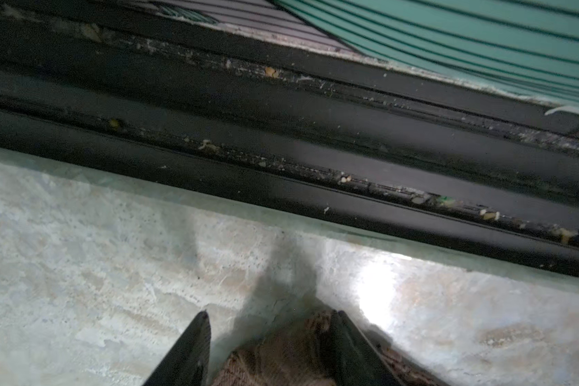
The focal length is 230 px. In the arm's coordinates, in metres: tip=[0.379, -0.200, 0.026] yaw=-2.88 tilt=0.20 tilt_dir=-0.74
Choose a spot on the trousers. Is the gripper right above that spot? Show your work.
Trousers: at (280, 367)
Spot straight below the gripper: (269, 292)
Error right in the picture: about 0.006 m
Error up in the picture: about -0.027 m
Picture right, in the arm's axes = (cos(yaw), sin(yaw)) = (cos(-2.88), sin(-2.88)) = (-0.966, -0.259)
Picture up, in the arm's axes = (-sin(yaw), cos(yaw)) = (0.259, -0.966)
Move = error right * picture right + error up * picture up = 0.006 * (-0.966, -0.259) + (-0.027) * (0.259, -0.966) = (-0.013, 0.025) m
New position = tip + move = (0.379, -0.200) + (-0.013, 0.025) = (0.366, -0.175) m
Distance to move = sqrt((-0.013)^2 + 0.025^2) = 0.028 m
Lined up (within 0.02 m)? 0.028 >= 0.02, so no
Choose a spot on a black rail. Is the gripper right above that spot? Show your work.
Black rail: at (252, 149)
Spot straight below the gripper: (269, 292)
Error right in the picture: about -0.009 m
Error up in the picture: about 0.062 m
Picture right, in the arm's axes = (cos(yaw), sin(yaw)) = (cos(-2.88), sin(-2.88)) = (-0.966, -0.259)
Picture up, in the arm's axes = (-sin(yaw), cos(yaw)) = (0.259, -0.966)
Move = error right * picture right + error up * picture up = -0.009 * (-0.966, -0.259) + 0.062 * (0.259, -0.966) = (0.025, -0.058) m
New position = tip + move = (0.379, -0.200) + (0.025, -0.058) = (0.404, -0.258) m
Distance to move = sqrt(0.025^2 + (-0.058)^2) = 0.063 m
Lined up (within 0.02 m)? 0.063 >= 0.02, so no
